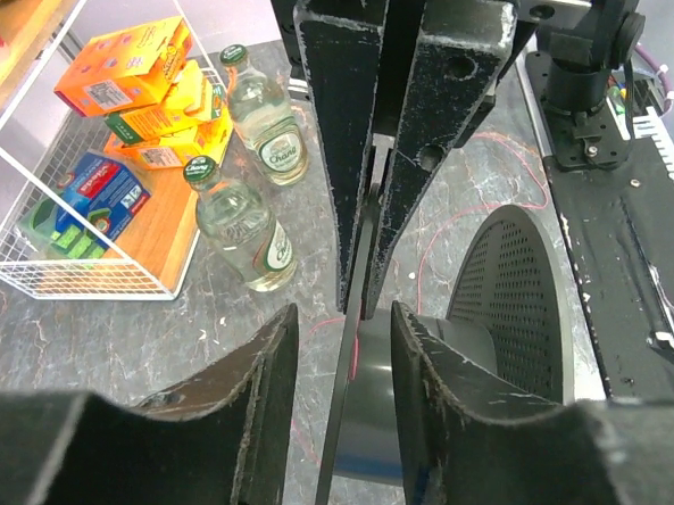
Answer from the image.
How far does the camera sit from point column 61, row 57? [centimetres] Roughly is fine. 73 centimetres.
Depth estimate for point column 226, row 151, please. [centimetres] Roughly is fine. 61 centimetres.
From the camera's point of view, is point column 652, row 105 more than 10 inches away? Yes.
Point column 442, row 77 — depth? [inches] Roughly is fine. 4 inches.
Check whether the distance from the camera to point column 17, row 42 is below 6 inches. No.
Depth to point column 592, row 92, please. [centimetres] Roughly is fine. 47 centimetres.
